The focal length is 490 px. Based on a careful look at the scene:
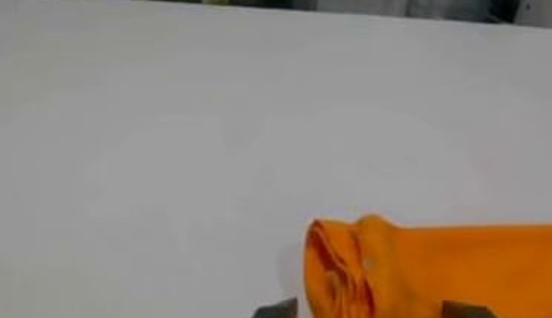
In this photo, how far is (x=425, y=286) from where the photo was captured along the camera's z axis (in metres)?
0.243

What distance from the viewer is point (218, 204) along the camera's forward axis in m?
0.291

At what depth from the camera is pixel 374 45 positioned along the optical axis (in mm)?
525

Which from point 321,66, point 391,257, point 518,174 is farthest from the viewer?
point 321,66

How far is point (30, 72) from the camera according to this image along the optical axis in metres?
0.423

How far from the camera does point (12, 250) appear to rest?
25.7 centimetres

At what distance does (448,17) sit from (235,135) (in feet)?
6.111

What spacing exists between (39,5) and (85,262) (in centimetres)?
39.2

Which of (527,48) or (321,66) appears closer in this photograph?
(321,66)

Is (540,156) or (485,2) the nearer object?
(540,156)

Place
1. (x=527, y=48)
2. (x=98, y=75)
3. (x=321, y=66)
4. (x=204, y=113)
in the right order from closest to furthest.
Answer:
(x=204, y=113) < (x=98, y=75) < (x=321, y=66) < (x=527, y=48)

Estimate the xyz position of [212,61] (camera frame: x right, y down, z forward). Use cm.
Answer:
(-5.5, -8.6, 46.0)

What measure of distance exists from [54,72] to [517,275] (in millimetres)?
378

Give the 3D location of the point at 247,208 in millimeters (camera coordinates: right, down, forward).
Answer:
(-16, 29, 288)

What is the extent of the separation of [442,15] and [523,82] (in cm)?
164.0

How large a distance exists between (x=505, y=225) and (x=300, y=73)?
0.776 feet

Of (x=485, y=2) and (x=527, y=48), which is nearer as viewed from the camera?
(x=527, y=48)

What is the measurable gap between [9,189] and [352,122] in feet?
0.752

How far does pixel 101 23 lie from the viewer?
20.50 inches

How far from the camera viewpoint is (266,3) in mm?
1726

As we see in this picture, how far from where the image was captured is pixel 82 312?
0.225 metres

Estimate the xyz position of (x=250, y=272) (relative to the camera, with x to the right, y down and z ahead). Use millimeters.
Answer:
(-13, 57, 246)

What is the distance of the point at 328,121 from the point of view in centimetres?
38.1
